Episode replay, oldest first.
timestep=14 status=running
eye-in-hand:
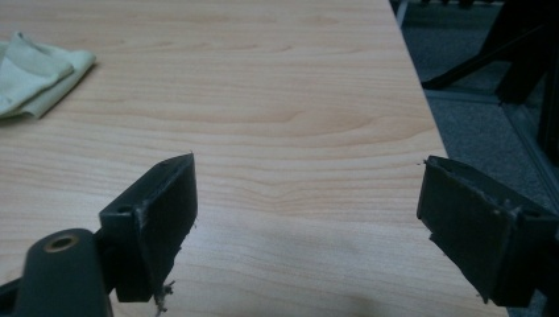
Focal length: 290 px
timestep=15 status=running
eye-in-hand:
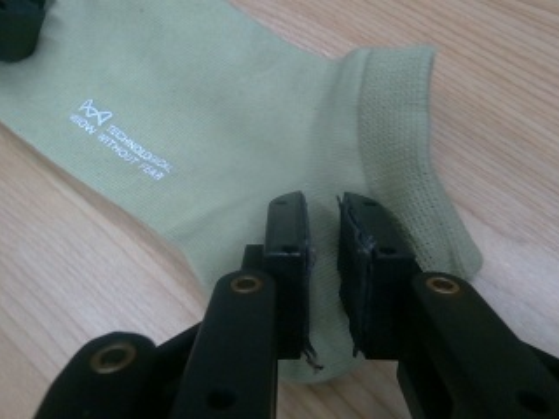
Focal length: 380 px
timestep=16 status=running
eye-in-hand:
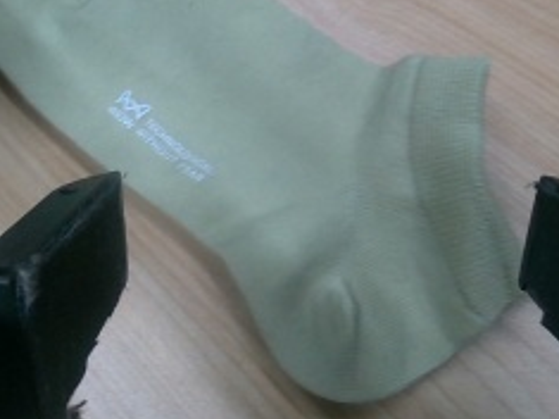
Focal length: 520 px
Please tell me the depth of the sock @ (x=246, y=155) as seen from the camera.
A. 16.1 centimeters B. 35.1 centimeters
A
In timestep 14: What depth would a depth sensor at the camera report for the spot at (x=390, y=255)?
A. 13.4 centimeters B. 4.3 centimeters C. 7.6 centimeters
A
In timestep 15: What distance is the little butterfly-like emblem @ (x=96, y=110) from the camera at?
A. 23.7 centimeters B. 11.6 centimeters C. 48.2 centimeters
B
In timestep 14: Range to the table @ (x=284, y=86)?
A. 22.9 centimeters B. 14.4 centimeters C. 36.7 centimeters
A
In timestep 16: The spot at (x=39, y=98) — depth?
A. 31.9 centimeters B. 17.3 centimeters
B
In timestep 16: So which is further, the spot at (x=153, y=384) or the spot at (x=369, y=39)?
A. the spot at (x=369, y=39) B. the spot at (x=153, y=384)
A
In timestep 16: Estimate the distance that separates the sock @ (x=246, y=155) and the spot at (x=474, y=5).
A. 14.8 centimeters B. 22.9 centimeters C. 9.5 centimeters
C
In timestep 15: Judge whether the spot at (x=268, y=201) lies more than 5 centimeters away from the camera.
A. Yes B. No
A
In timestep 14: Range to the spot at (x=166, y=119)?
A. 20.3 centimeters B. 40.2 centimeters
A
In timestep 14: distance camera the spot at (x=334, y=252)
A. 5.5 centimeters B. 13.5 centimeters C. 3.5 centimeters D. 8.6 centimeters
B
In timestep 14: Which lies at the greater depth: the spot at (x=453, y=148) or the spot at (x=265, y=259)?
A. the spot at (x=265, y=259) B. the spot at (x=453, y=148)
B
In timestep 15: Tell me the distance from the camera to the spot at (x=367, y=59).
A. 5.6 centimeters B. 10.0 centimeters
B
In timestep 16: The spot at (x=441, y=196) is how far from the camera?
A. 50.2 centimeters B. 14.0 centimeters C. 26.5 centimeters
B
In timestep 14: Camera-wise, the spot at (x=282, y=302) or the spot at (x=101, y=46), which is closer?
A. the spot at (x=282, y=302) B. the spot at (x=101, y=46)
A
